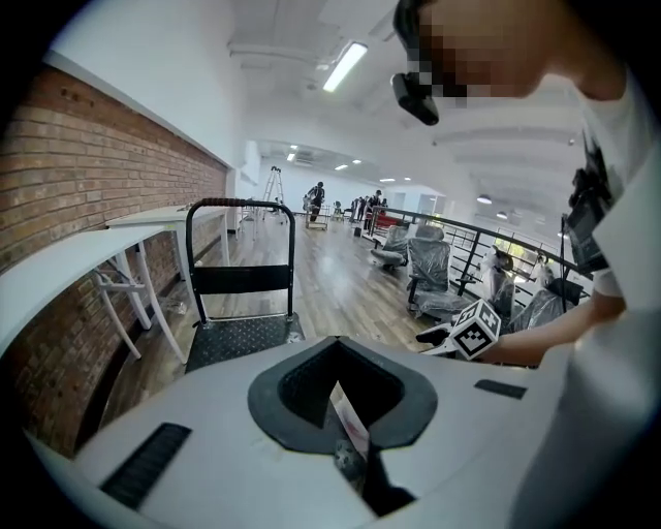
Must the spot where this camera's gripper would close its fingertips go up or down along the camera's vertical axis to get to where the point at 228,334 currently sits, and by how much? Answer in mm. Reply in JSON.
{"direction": "down", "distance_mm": 323}

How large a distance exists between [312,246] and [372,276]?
1411 millimetres

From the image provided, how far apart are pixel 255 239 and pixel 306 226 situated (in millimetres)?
2053

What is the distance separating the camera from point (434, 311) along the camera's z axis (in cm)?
110.7

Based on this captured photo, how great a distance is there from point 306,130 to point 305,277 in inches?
126.26

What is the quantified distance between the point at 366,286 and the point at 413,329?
2.423 ft

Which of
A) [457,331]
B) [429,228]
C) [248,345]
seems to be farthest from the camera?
[429,228]

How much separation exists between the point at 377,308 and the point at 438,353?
1217mm

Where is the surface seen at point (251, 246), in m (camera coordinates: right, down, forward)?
(-1.403, -0.286, 2.517)

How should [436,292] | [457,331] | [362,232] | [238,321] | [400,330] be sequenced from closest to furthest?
[457,331], [238,321], [400,330], [436,292], [362,232]

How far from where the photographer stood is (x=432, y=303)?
3.671ft

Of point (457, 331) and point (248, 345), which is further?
point (248, 345)

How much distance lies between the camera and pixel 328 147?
10.046 ft

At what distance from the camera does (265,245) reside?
8.768 feet

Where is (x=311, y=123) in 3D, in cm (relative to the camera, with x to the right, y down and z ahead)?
(-46.2, -306.4, 272.9)

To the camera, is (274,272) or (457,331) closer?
(457,331)

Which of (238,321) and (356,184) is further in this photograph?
(356,184)

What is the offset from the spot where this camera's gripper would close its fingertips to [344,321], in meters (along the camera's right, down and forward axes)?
(0.087, 0.418, 1.088)

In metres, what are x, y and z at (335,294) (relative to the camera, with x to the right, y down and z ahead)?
(0.027, 0.323, 1.544)

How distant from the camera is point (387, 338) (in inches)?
42.35

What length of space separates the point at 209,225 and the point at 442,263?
324.3cm

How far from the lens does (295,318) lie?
913 millimetres

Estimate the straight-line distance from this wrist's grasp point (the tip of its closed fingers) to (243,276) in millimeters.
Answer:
720

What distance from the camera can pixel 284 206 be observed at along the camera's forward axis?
0.71 meters

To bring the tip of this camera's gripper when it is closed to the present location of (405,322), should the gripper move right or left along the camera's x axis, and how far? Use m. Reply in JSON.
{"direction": "right", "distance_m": 0.637}

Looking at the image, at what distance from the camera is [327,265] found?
224.5 cm

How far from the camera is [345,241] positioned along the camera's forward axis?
381.7cm
